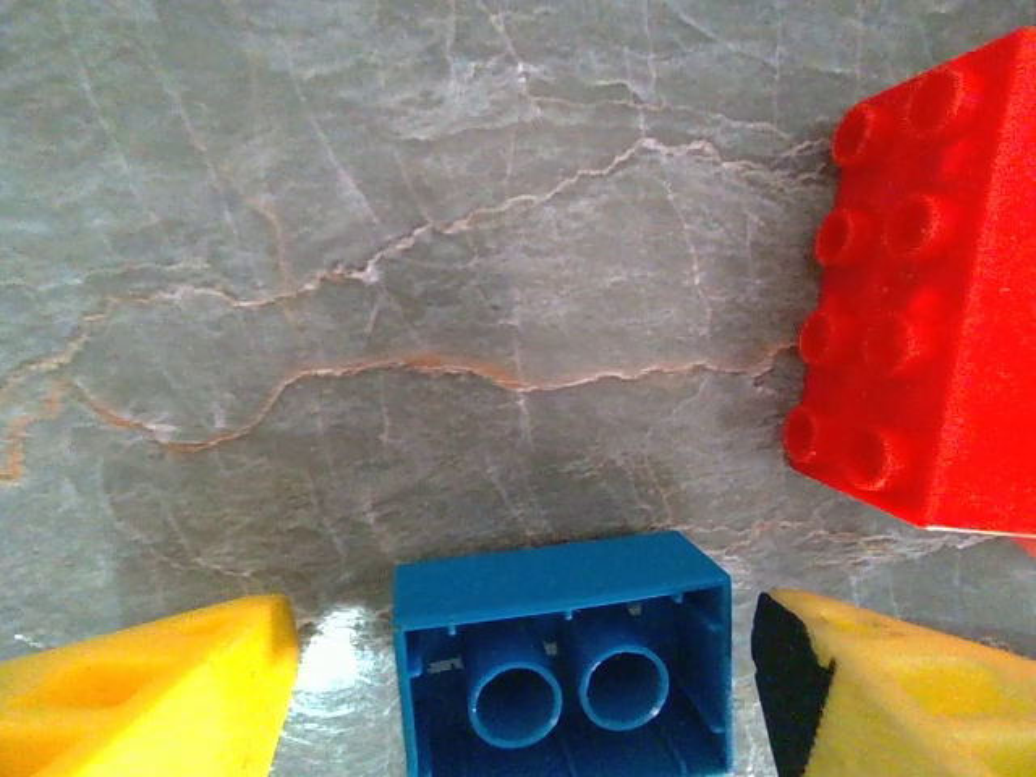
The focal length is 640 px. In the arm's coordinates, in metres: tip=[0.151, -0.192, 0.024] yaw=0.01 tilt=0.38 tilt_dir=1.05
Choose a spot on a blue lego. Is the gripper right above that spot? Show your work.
Blue lego: pixel (573, 659)
Going straight down, the gripper lands at: (518, 625)
Gap right in the image ≈ 0.008 m
Gap up in the image ≈ -0.006 m
Image right, in the arm's axes = (cos(yaw), sin(yaw)) = (cos(0.01), sin(0.01)) = (1.000, 0.010)
Image up, in the arm's axes = (-sin(yaw), cos(yaw)) = (-0.010, 1.000)
Move = gap right × image right + gap up × image up = 0.008 × (1.000, 0.010) + (-0.006) × (-0.010, 1.000) = (0.008, -0.006) m
Target = tip + move = (0.151, -0.192) + (0.008, -0.006) = (0.159, -0.198) m
Length of the move = √(0.008² + (-0.006)²) = 0.010 m
Lined up (within 0.02 m)? 0.010 < 0.02, so yes
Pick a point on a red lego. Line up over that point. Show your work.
Red lego: pixel (915, 416)
Going straight down, the gripper lands at: (518, 625)
Gap right in the image ≈ 0.053 m
Gap up in the image ≈ 0.030 m
Image right, in the arm's axes = (cos(yaw), sin(yaw)) = (cos(0.01), sin(0.01)) = (1.000, 0.010)
Image up, in the arm's axes = (-sin(yaw), cos(yaw)) = (-0.010, 1.000)
Move = gap right × image right + gap up × image up = 0.053 × (1.000, 0.010) + 0.030 × (-0.010, 1.000) = (0.053, 0.031) m
Target = tip + move = (0.151, -0.192) + (0.053, 0.031) = (0.204, -0.161) m
Length of the move = √(0.053² + 0.031²) = 0.061 m
Lined up before moving (within 0.02 m)? 0.061 ≥ 0.02, so no
